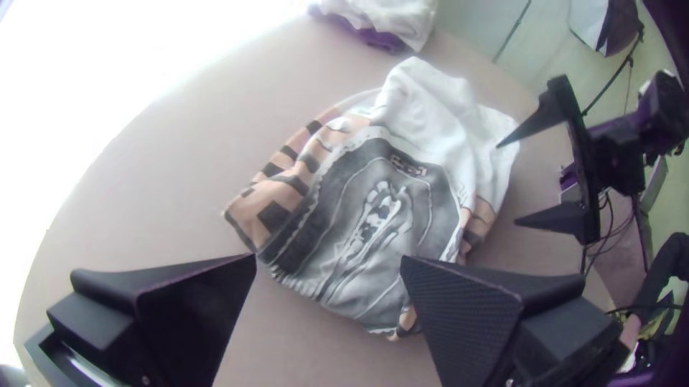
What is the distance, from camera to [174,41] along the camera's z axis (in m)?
0.360

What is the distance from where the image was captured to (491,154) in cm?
22.5

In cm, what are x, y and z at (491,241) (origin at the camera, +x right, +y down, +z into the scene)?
(20.3, 5.4, 25.4)

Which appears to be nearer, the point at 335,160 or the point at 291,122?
the point at 335,160

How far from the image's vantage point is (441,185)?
0.197m

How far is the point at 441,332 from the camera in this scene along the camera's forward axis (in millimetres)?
73

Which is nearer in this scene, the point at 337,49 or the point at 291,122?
the point at 291,122

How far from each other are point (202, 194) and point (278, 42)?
0.297 m

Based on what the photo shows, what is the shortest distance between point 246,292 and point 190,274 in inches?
1.67

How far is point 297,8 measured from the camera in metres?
0.434

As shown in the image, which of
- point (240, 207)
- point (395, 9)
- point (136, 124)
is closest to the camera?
point (240, 207)

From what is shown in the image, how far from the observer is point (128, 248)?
8.15 inches

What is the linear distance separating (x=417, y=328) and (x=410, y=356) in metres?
0.069

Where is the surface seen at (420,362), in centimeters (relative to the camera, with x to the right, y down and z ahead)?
(9.3, 16.4, 19.4)

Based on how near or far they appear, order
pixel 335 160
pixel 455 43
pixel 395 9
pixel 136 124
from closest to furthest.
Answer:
pixel 335 160
pixel 136 124
pixel 395 9
pixel 455 43

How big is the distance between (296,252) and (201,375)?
0.415 ft

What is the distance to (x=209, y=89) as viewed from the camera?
1.003ft

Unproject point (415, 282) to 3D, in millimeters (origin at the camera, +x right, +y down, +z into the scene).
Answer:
(38, 36, 97)

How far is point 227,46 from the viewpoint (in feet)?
1.158

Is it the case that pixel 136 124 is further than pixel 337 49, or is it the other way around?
pixel 337 49

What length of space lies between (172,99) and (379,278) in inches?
14.06

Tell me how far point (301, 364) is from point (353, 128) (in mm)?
222

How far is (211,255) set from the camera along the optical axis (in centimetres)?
21.9
